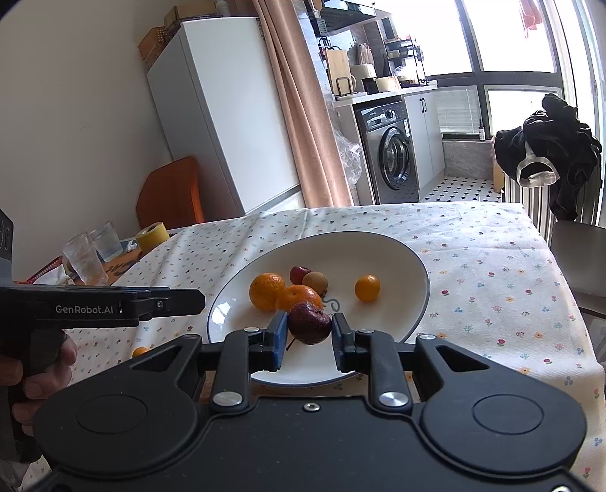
(1) What's the range from the camera to pixel x=494, y=91?
A) 182 centimeters
B) 91 centimeters
C) 45 centimeters
Solution: A
(2) camera to pixel x=242, y=232 distance pls
A) 30 centimeters
B) 53 centimeters
Solution: B
(3) From the camera, how far is pixel x=266, y=155?
A) 115 centimeters
B) 227 centimeters
Solution: A
(4) i need the depth for pixel x=291, y=239
A) 45 centimeters
B) 94 centimeters
Solution: A
(5) Would you say pixel x=506, y=76 or pixel x=139, y=257 is farther from the camera?
A) pixel x=506, y=76
B) pixel x=139, y=257
Solution: A
(6) What's the distance between pixel x=266, y=155 and pixel x=139, y=257?
A) 395 centimeters
B) 129 centimeters
C) 226 centimeters
D) 73 centimeters
Solution: D
